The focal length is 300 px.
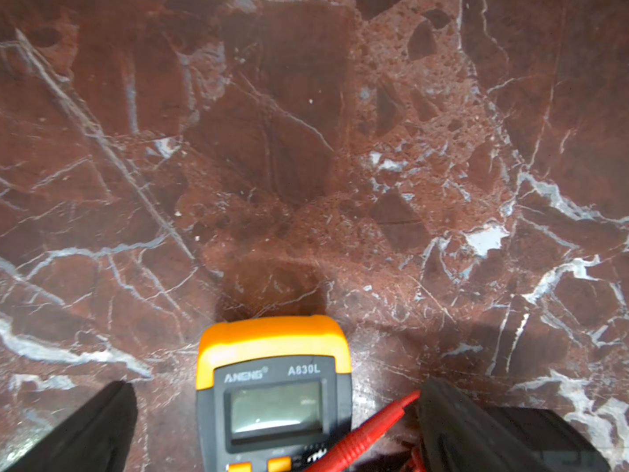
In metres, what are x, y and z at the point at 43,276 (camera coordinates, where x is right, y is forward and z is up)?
(-0.147, 0.143, -0.021)

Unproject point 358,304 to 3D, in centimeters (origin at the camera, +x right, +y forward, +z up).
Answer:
(2.2, 16.5, -3.4)

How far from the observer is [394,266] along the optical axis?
165 mm

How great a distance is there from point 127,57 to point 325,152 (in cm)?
11.0

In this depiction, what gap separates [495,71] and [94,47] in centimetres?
20.3

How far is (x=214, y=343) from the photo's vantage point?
0.405 ft

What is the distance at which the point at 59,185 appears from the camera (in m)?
0.139

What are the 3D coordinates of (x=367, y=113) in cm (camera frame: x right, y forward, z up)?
(2.6, 15.4, 5.9)

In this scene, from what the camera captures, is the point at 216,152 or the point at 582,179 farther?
the point at 582,179

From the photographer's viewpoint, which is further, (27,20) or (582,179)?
(582,179)

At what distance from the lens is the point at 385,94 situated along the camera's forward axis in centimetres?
15.4

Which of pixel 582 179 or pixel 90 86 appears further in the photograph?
pixel 582 179

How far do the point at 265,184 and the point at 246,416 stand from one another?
10.1cm

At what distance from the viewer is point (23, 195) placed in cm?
13.7

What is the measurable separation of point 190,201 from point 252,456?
11.4 centimetres

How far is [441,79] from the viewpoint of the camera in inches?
6.17

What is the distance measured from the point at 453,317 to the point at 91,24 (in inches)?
9.28

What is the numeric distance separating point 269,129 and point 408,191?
7.8 centimetres

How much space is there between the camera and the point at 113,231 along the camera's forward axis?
0.477 feet

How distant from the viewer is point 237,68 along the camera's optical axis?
144mm

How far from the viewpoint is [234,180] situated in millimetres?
150
